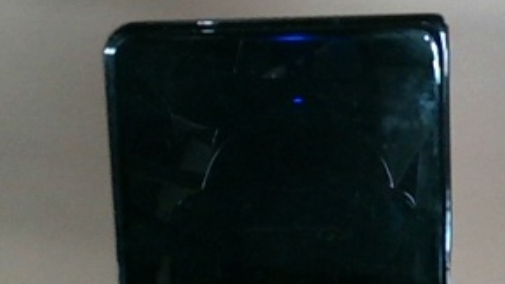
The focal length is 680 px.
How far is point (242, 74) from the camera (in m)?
0.139
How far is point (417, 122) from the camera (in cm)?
14.0
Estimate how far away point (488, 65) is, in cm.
30.3
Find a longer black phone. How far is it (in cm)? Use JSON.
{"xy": [279, 147], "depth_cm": 14.0}
